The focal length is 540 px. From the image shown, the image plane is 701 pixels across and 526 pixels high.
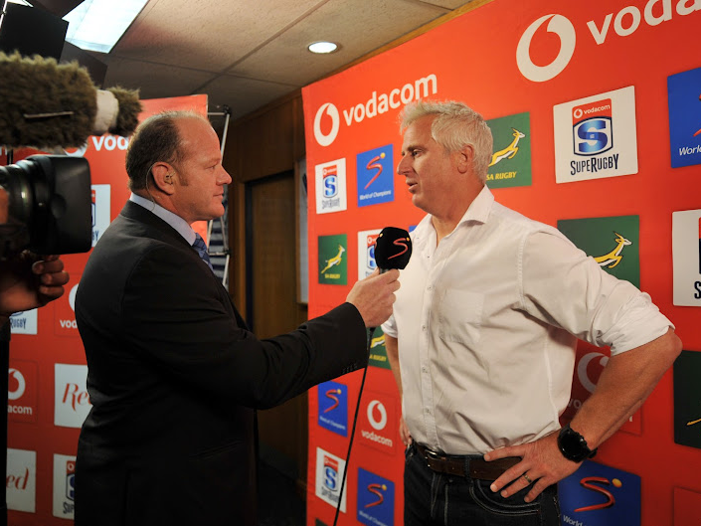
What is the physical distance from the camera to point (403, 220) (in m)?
2.23

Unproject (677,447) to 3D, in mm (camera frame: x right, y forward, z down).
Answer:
(853, 1400, 482)

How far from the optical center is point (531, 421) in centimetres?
136

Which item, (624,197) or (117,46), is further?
(117,46)

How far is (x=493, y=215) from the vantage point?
148 cm

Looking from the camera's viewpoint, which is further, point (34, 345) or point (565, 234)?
point (34, 345)

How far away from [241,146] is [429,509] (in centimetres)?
395

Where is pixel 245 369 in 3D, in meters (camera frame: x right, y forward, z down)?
(-0.21, 1.10, 0.22)

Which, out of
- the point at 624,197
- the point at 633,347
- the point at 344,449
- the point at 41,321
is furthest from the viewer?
the point at 41,321

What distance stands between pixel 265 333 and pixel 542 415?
3553 mm

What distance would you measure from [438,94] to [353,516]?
1.91 meters

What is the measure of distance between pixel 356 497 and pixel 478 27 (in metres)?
2.05

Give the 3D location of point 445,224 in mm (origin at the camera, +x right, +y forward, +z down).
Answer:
(284, 1605, -115)

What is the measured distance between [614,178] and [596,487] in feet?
2.95

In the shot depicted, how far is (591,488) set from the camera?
62.6 inches

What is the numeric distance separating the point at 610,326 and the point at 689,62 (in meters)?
0.71

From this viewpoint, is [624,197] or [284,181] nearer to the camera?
[624,197]

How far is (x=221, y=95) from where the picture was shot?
4.19 meters

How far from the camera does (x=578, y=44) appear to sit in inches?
62.6

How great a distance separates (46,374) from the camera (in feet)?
10.1

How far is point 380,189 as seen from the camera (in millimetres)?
2347

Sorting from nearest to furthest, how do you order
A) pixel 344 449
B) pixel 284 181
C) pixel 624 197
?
pixel 624 197 < pixel 344 449 < pixel 284 181

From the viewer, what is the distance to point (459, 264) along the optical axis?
4.79 feet
